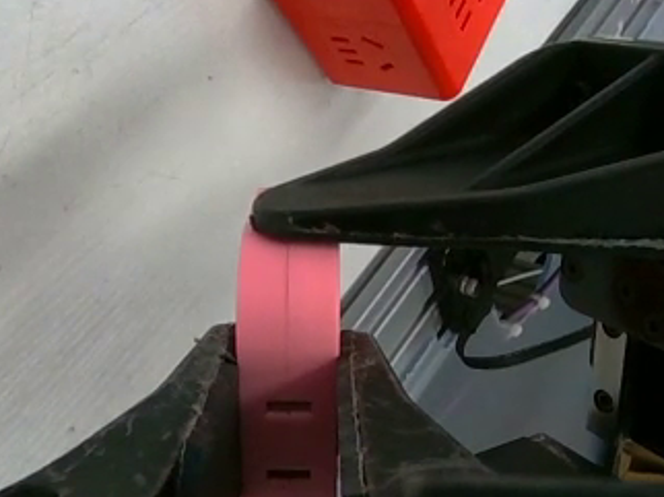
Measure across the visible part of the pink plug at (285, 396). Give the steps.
Actual size ≈ 1.3 cm
Edge pixels: (240, 396), (335, 396)
Size in the image = 335 - 240 = 95 px
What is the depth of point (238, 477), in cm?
8.7
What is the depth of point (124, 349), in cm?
27.6
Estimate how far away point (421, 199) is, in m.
0.127
